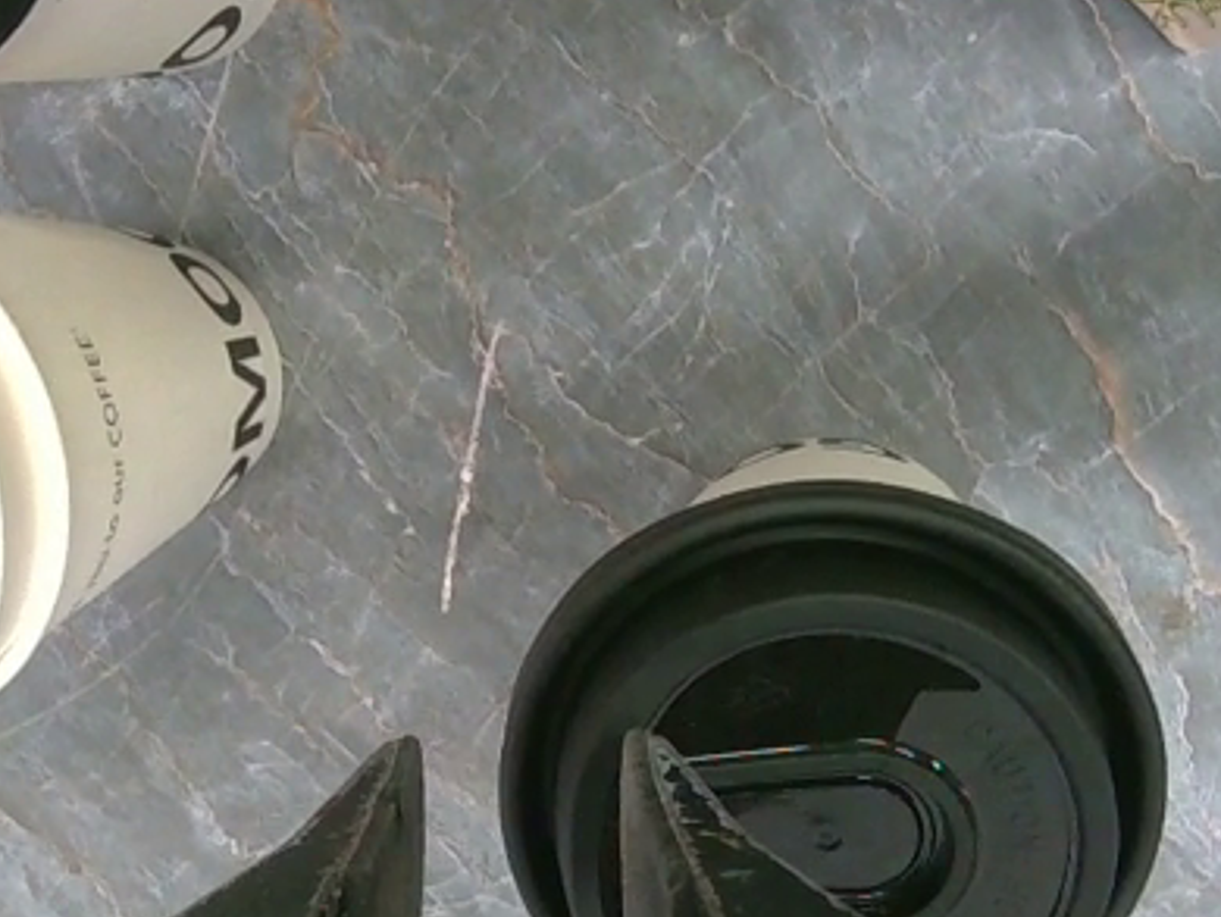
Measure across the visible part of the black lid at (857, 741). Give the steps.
Real span ≈ 8.3 cm
Edges: (506, 752), (1161, 733)
Span in the image = √((1161 - 506)² + (752 - 733)²) = 655 px
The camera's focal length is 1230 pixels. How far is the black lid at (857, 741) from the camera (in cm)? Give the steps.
Distance from the camera = focal length · real span / span in the image = 1230 · 8.3 / 655 = 15.6 cm
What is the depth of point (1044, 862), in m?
0.150
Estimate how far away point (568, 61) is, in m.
0.251
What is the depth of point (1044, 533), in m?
0.260
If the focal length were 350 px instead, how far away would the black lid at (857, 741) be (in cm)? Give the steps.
Distance from the camera = focal length · real span / span in the image = 350 · 8.3 / 655 = 4.4 cm
